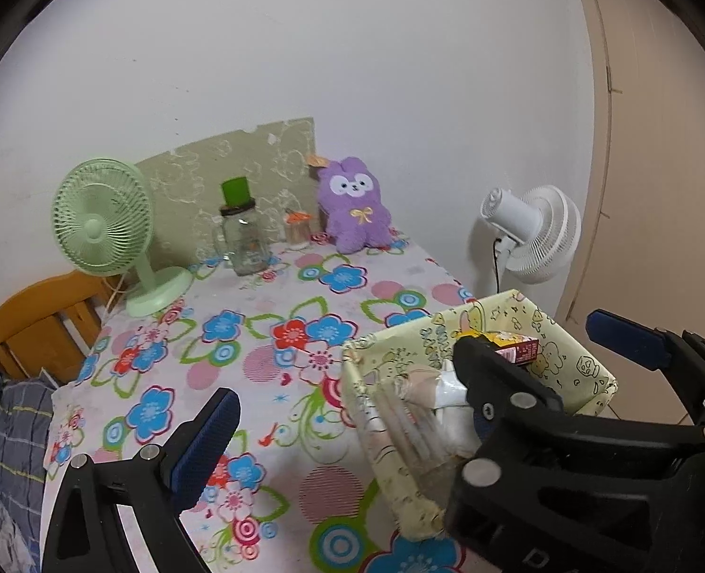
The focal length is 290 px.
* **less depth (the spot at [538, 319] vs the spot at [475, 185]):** the spot at [538, 319]
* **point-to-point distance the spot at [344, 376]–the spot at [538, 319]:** 0.19 m
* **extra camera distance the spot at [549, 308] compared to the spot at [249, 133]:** 0.61 m
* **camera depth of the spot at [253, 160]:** 0.58 m
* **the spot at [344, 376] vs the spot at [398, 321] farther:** the spot at [398, 321]
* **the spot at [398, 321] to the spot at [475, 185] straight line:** 0.59 m
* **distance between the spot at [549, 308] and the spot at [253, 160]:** 1.34 m
